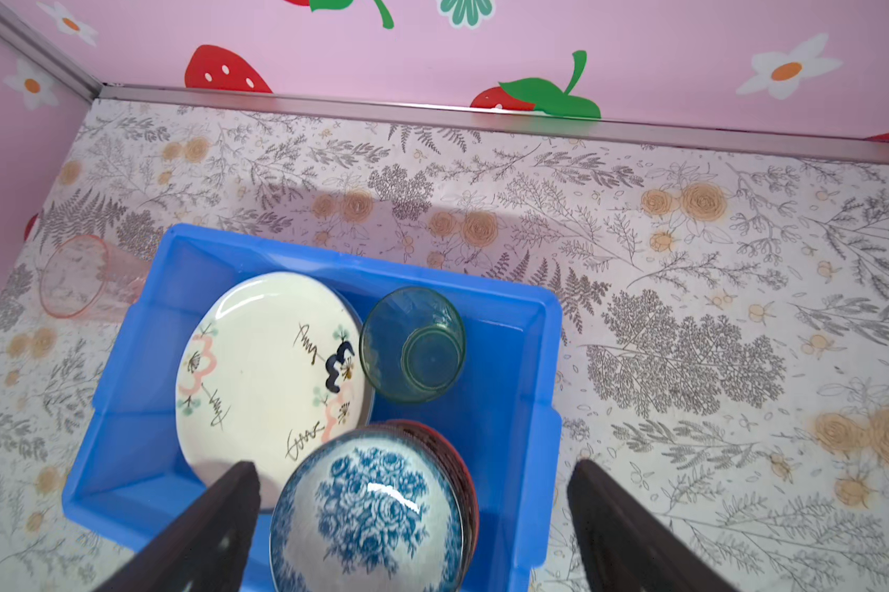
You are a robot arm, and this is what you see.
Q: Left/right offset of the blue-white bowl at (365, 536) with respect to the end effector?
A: left by 3.3cm
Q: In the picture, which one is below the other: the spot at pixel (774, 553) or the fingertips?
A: the spot at pixel (774, 553)
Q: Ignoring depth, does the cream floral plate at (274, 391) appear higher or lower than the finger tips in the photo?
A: higher
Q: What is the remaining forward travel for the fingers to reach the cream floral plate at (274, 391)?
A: 20.3cm
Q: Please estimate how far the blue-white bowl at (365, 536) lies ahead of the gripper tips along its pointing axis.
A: 8.7cm
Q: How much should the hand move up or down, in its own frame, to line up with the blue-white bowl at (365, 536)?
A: down by 17.7cm
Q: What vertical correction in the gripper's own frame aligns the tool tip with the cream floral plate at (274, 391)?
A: down by 15.7cm
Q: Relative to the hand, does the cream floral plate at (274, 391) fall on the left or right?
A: left
